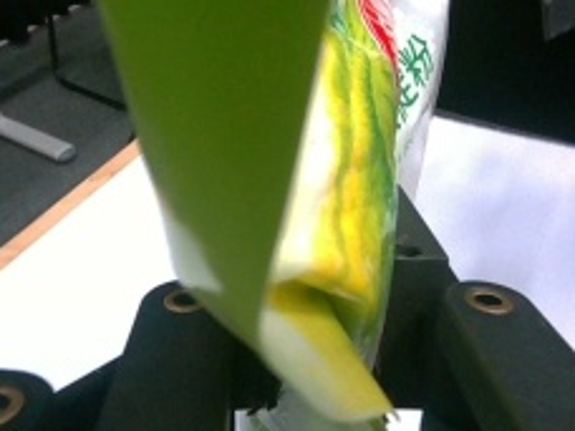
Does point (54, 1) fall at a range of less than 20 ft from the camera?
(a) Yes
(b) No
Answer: a
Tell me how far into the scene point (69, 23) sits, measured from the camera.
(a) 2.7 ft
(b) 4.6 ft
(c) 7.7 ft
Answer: c
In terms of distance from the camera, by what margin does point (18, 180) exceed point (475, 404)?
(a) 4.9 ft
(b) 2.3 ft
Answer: a
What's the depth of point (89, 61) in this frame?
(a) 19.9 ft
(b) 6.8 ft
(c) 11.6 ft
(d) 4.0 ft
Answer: b
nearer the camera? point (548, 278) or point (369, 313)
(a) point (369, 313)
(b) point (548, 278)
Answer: a
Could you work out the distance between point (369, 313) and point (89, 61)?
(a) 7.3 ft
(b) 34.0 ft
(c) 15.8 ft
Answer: a
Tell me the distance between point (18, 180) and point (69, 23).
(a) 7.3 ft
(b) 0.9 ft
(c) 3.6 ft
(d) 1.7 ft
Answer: c
